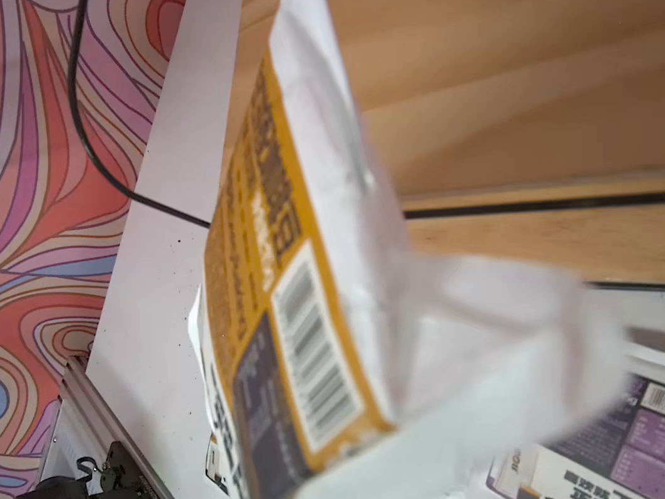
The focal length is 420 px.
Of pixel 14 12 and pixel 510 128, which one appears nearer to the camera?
pixel 510 128

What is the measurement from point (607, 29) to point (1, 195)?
2.176 ft

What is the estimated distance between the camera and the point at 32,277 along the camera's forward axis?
1.902 feet

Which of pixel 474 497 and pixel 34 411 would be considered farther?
pixel 34 411

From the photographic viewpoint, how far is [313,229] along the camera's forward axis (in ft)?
0.217

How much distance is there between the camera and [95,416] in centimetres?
57.0

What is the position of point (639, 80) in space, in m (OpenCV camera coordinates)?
(0.082, -0.042, 0.137)

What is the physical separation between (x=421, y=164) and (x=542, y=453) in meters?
0.202

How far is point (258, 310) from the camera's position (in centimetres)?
7.4

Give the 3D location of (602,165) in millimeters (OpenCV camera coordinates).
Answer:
(75, -21, 137)

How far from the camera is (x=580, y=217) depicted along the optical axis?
160 mm

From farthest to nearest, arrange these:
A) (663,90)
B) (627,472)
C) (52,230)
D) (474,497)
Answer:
(52,230) > (474,497) > (627,472) > (663,90)

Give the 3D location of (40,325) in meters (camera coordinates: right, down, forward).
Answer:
(-0.470, 0.113, 0.601)

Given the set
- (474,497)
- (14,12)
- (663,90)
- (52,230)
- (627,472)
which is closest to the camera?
(663,90)

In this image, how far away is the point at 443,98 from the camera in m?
0.169

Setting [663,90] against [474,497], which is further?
[474,497]

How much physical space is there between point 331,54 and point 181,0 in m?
0.728

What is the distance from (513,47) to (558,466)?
225 mm

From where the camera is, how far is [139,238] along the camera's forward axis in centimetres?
58.4

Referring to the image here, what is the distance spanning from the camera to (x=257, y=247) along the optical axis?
2.98 inches

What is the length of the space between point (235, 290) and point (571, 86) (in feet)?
0.400

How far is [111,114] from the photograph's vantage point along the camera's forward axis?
2.036 feet

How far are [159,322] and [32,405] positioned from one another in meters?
0.331
